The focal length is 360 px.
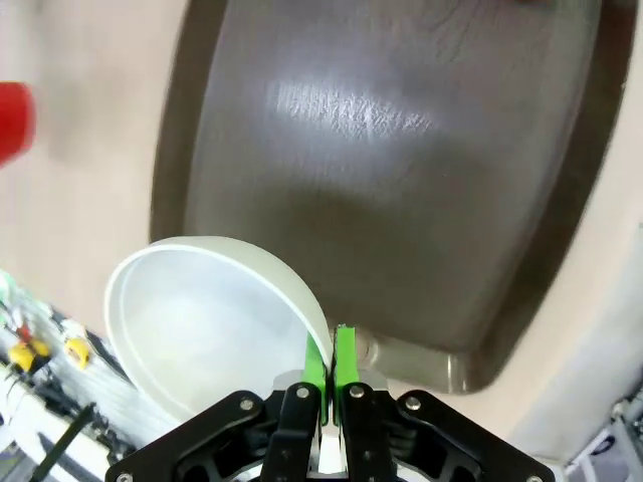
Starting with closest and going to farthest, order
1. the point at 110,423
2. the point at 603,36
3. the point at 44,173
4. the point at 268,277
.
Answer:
the point at 268,277, the point at 603,36, the point at 44,173, the point at 110,423

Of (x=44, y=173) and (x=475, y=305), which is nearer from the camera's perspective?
(x=475, y=305)

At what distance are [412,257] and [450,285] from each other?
0.117ft

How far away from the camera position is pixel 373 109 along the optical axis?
0.708 ft

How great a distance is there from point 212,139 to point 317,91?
0.274 ft

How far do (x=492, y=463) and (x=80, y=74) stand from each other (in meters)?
0.378

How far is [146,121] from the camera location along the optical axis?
0.831 ft

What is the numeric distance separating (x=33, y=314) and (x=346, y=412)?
850 mm

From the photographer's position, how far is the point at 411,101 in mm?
209

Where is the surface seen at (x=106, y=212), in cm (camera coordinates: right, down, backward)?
(-19.8, -3.3, -29.3)

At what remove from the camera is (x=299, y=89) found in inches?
8.69

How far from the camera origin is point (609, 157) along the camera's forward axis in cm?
19.2

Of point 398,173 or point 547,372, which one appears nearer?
point 398,173

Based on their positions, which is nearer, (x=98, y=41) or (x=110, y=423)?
(x=98, y=41)

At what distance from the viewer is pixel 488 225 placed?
8.92 inches

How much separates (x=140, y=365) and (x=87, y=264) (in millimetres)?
229

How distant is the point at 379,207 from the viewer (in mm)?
239

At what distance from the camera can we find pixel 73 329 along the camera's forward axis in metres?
0.595

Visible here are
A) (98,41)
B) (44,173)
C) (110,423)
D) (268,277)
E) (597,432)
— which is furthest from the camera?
(597,432)

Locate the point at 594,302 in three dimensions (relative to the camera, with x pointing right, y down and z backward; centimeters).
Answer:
(21.8, 4.3, -23.2)

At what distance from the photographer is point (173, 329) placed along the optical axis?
16.0 cm

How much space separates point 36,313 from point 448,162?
0.841m

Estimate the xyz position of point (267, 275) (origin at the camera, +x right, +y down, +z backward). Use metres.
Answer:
(-0.018, 0.009, -0.117)
